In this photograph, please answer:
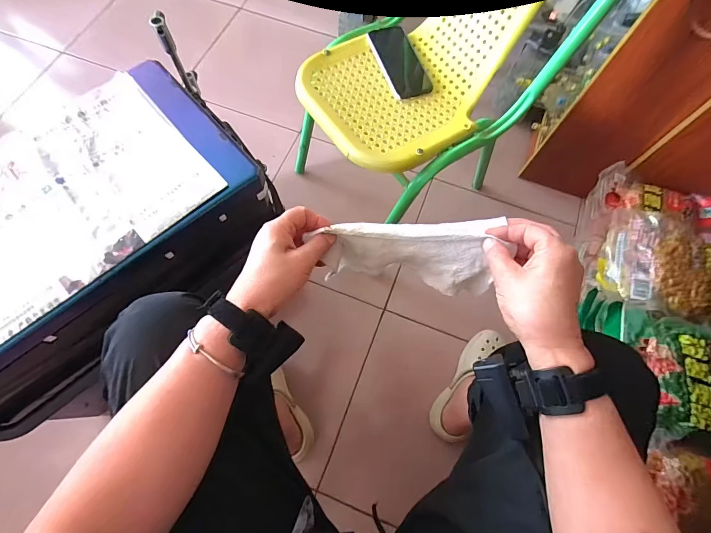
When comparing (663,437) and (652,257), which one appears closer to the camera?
(663,437)

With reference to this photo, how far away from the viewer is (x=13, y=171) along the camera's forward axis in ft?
1.65

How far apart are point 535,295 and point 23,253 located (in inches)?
23.85

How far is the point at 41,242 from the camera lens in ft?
1.54

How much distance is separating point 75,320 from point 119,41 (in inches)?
43.23

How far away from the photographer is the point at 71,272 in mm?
462

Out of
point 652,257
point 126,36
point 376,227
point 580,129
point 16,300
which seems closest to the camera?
point 376,227

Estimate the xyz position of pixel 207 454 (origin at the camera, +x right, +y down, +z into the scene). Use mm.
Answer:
(-129, 164, 312)

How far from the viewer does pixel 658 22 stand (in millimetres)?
583

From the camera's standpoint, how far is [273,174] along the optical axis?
97.0 cm

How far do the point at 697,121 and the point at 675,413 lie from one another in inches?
21.36

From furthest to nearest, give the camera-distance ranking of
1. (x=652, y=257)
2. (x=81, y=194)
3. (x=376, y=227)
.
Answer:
(x=652, y=257), (x=81, y=194), (x=376, y=227)

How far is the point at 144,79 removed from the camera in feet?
1.86

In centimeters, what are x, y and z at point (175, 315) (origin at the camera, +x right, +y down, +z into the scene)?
(-17.7, 4.8, 35.0)

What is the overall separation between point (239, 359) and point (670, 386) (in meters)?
0.62

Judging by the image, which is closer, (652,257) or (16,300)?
(16,300)

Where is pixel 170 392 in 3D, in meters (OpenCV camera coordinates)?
(-0.151, 0.102, 0.291)

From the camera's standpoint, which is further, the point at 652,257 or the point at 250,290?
the point at 652,257

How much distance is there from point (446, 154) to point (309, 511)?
1.818 ft

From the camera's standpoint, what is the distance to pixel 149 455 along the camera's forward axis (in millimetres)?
270

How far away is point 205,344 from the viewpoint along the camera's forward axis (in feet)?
1.02

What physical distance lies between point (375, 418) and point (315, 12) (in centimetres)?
137.0

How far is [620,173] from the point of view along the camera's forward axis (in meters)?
0.82
